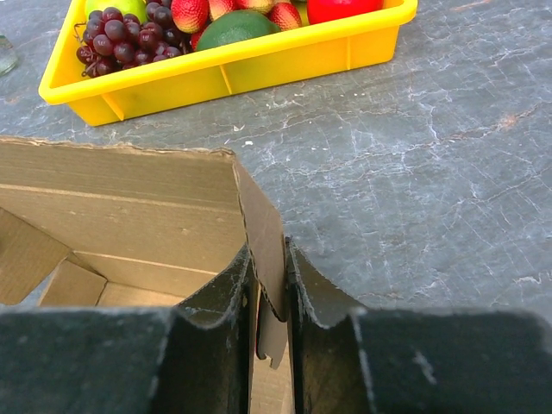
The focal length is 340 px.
Prompt: What depth would a depth sensor at the camera report for point [199, 377]? Use inches. Roughly is fine. Number only.
Response: 2

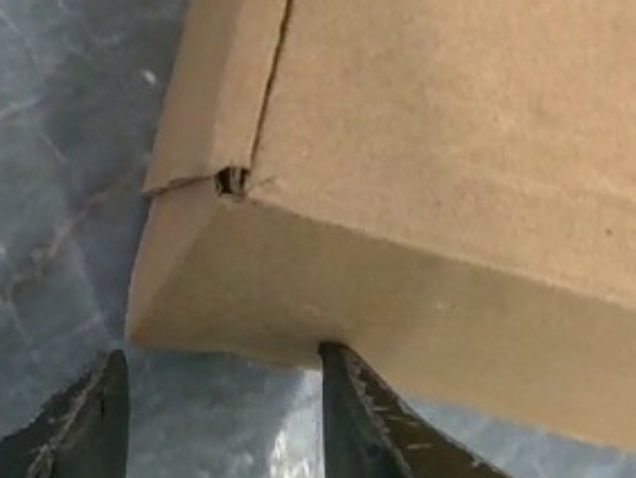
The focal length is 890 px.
Prompt: What depth would a depth sensor at the camera report for point [479, 19]? Use inches. Roughly is fine. Number only.
Response: 5

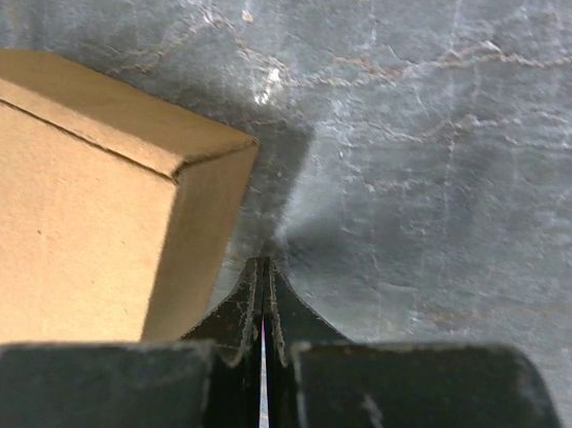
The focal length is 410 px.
Prompt: What depth would a depth sensor at the camera report for point [221, 59]? Use inches. Roughly is fine. Number only.
Response: 5

